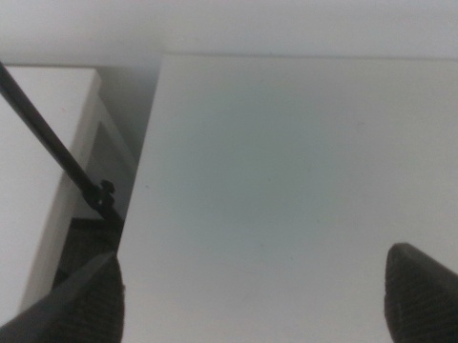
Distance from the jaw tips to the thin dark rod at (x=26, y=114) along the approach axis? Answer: 35.6 cm
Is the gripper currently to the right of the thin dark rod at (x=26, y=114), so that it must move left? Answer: Yes
